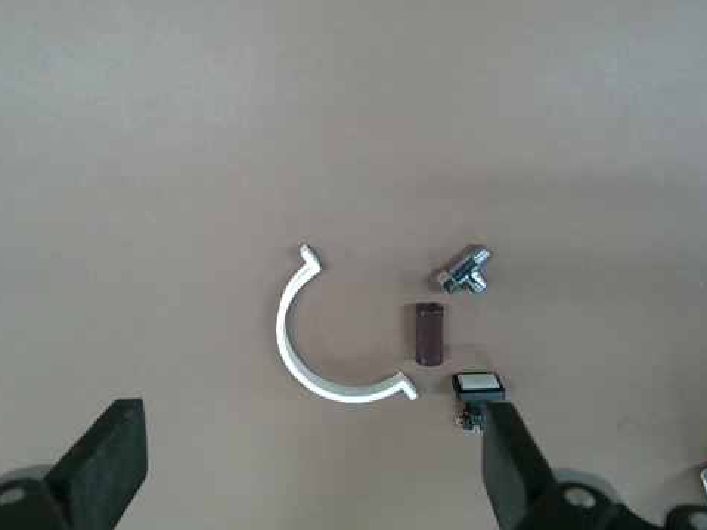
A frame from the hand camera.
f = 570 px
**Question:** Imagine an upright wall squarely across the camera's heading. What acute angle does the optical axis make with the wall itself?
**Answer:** 15°.

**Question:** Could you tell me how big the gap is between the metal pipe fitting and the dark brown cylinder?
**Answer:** 0.7 inches.

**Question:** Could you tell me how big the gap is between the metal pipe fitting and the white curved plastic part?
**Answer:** 3.7 inches.

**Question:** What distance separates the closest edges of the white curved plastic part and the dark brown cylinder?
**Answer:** 0.7 inches.

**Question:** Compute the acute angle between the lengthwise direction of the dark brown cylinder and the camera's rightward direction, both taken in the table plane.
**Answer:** 89°.

